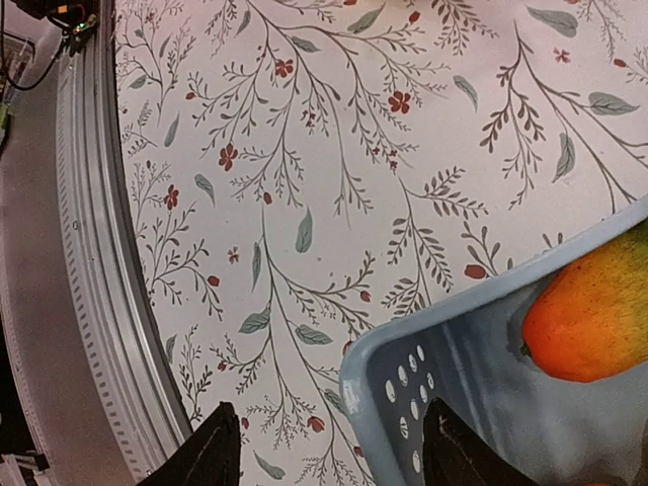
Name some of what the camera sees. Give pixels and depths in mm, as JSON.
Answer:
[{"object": "orange-and-yellow mango-like toy", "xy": [593, 314], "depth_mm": 92}]

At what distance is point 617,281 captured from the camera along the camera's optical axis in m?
0.090

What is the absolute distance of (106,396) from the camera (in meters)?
0.289

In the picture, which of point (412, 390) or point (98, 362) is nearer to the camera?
point (412, 390)

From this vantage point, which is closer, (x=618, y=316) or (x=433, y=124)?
(x=618, y=316)

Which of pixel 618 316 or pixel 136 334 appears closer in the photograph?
pixel 618 316

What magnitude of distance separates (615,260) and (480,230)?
75 mm

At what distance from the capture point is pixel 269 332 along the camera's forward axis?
0.210 metres

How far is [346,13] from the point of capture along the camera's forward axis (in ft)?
0.653

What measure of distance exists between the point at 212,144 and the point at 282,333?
14.4 cm

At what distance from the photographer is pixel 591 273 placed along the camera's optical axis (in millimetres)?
98

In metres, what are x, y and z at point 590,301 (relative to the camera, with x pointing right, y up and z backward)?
(0.092, -0.021, -0.094)

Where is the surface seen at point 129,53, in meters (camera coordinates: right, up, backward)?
(-0.223, 0.213, -0.308)

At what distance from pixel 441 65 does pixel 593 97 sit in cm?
9.0

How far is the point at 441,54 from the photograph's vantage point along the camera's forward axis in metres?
0.173

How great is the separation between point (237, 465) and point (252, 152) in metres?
0.187

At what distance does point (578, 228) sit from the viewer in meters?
0.141

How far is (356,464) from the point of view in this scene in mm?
181
